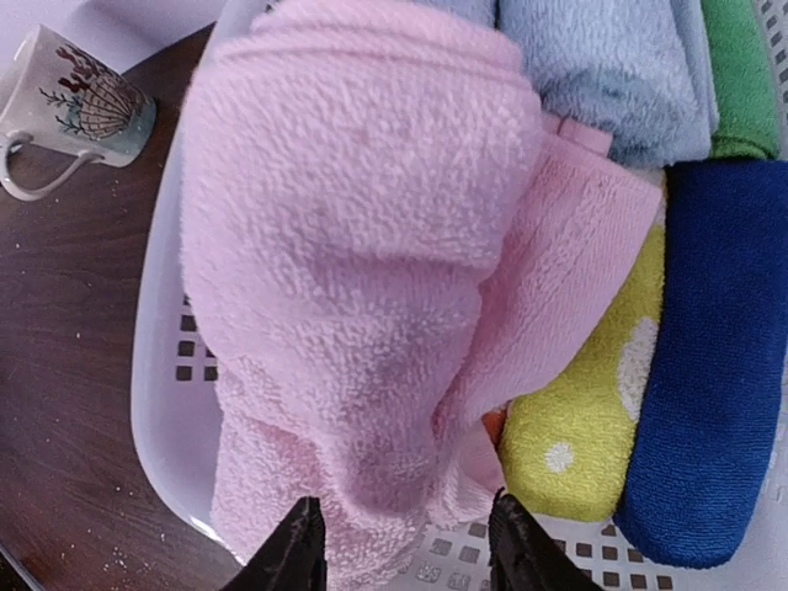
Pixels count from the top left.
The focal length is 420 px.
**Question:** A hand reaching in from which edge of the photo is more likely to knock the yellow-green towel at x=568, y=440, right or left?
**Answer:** Right.

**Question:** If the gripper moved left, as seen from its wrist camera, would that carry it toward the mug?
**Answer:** Yes.

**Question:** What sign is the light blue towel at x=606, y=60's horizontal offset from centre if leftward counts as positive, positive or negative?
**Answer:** Negative.

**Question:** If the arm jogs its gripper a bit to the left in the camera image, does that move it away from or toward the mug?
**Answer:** Toward.

